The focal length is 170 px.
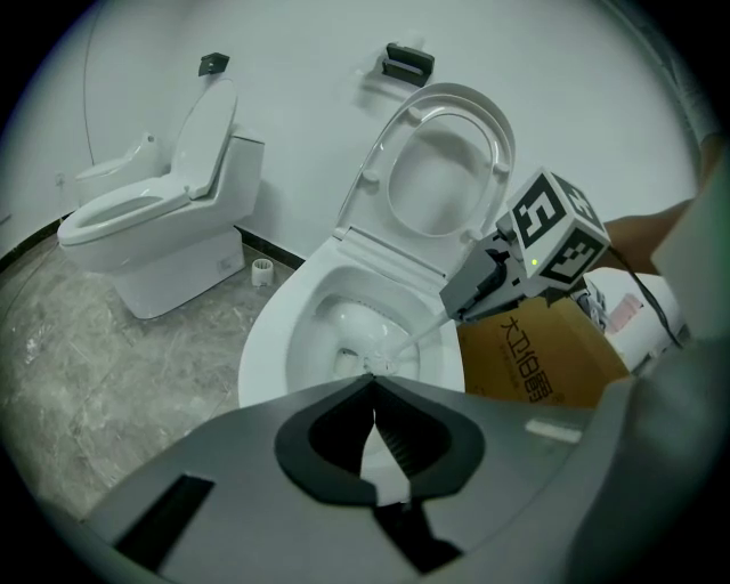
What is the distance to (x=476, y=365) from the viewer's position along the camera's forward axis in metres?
0.621

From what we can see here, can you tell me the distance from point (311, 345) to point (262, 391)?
0.239m

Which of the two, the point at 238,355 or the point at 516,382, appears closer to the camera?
the point at 516,382

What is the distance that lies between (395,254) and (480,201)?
267 mm

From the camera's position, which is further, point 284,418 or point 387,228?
point 387,228

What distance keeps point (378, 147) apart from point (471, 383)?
86.8 cm

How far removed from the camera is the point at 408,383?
0.306ft

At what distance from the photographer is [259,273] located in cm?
72.7

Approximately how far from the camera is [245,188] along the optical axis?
0.531m

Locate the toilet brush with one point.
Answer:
(387, 362)

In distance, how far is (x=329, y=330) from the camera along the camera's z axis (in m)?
0.456

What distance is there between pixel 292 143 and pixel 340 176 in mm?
291

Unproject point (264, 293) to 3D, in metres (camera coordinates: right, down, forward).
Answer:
(-0.485, 0.017, 0.745)

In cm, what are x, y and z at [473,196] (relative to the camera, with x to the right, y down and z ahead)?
(29.8, -26.1, 40.1)

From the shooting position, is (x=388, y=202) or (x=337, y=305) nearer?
(x=388, y=202)

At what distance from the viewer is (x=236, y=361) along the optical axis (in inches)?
19.12

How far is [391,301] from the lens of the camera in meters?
0.458

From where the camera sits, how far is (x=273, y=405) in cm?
6.2
